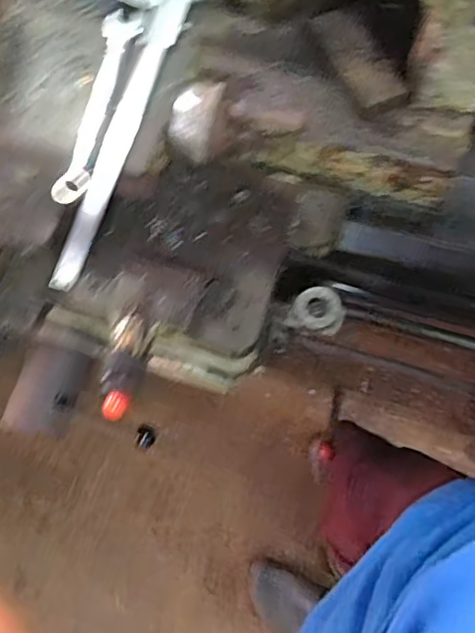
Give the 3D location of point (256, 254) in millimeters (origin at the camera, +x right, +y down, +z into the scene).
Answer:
(18, -62, 574)

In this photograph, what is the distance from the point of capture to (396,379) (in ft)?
4.478

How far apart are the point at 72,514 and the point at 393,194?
1112mm

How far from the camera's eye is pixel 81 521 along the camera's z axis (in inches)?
55.63

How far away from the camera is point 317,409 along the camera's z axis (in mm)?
1372

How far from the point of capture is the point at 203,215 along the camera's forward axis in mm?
571

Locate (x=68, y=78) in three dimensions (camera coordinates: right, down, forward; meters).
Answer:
(-0.143, -0.201, 0.473)

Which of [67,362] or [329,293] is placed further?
[67,362]

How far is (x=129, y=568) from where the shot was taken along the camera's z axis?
4.651 ft

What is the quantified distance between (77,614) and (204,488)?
0.371 meters

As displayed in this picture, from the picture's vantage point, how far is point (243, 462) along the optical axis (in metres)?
1.434

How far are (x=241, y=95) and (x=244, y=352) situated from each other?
0.252 meters

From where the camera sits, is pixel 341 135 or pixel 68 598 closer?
pixel 341 135

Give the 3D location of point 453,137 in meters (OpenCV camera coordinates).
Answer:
(0.202, -0.169, 0.549)

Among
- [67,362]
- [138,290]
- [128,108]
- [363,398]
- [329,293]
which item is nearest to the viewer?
[128,108]

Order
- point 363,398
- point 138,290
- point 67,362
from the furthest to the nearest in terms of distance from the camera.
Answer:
point 363,398
point 67,362
point 138,290

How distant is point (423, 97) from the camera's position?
1.748ft

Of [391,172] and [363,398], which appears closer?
[391,172]

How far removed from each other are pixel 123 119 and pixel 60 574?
3.961ft

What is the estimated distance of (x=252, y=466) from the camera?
1.433 m

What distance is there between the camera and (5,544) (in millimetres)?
1367

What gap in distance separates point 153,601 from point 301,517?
14.57 inches

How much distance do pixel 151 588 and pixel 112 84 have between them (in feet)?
4.029
